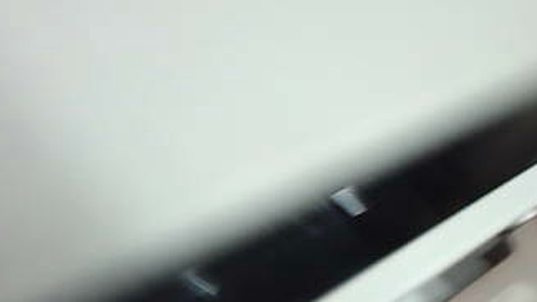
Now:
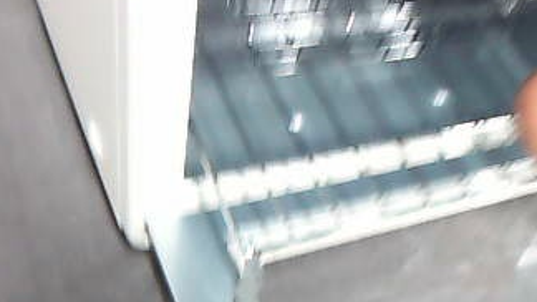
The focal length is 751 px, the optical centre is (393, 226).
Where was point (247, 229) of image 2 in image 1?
out of view
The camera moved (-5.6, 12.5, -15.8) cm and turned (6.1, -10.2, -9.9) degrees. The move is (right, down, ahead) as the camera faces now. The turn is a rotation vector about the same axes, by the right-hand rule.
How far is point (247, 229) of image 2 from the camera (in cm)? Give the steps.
Same point in image 1: out of view, so can't triangulate
Estimated depth: about 38.2 cm
